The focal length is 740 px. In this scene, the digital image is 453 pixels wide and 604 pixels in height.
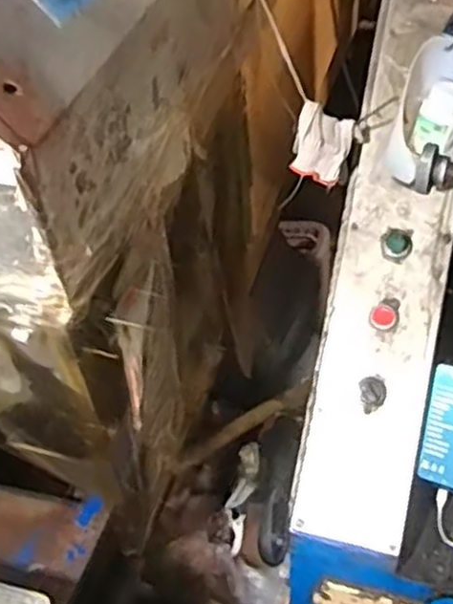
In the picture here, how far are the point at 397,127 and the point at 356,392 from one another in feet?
1.02

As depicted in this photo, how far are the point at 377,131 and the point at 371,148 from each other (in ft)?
0.07

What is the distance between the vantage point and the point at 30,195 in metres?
0.52

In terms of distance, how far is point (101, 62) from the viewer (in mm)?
592

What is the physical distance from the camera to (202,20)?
78.6 centimetres

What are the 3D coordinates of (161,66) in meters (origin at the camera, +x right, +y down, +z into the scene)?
(-0.062, -0.226, 0.703)

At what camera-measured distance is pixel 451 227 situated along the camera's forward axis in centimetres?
87.9

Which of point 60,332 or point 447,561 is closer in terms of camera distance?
point 60,332

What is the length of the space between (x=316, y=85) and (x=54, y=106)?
107.2cm

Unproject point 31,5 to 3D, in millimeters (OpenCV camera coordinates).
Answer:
(-149, -226, 558)

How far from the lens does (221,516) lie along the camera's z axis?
1.21m

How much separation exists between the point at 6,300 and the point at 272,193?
69.0 cm

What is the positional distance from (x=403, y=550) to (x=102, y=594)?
0.37 m

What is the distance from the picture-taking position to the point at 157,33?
0.68 meters

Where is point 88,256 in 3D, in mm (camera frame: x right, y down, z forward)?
(-111, -37, 592)

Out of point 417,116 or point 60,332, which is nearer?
point 60,332

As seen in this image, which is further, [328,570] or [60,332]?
[328,570]

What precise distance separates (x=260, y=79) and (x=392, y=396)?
485 mm

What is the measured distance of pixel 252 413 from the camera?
4.135ft

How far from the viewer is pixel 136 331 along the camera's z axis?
827 millimetres

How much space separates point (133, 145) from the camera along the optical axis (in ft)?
2.17
